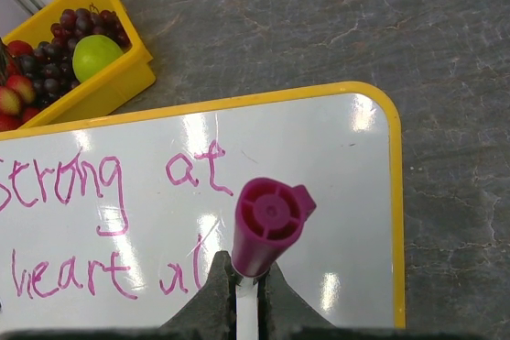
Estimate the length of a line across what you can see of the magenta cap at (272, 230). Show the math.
Actual size ~ 1.3 cm
Opposite edges: (235, 209), (293, 242)
Apparent size = sqrt((293 - 235)**2 + (242 - 209)**2) = 67 px
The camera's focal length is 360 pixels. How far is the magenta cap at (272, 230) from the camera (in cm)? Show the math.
Distance from the camera = focal length * actual size / apparent size = 360 * 1.3 / 67 = 7.0 cm
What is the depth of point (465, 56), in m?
0.362
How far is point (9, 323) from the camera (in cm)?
28.0
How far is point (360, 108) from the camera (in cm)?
18.0
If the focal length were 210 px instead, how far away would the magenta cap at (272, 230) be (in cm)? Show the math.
Distance from the camera = focal length * actual size / apparent size = 210 * 1.3 / 67 = 4.1 cm
